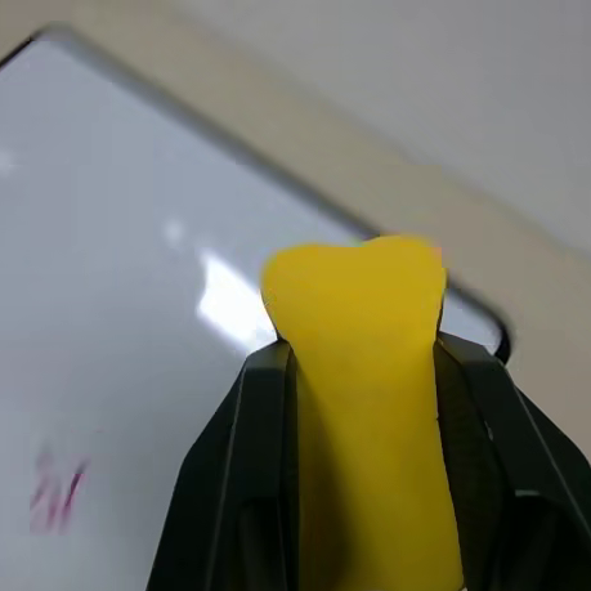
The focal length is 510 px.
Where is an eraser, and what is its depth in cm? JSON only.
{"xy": [363, 412], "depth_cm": 8.9}
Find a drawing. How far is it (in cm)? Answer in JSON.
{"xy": [58, 489], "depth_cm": 18.2}
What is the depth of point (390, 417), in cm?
8.8
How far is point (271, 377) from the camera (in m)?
0.08
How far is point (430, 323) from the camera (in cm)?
9.5
